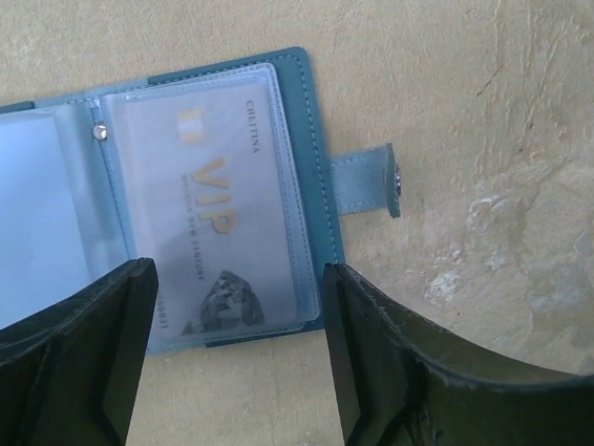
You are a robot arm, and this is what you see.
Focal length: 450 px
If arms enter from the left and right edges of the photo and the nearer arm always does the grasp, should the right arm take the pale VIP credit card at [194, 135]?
no
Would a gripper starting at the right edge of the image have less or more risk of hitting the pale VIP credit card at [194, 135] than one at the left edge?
less
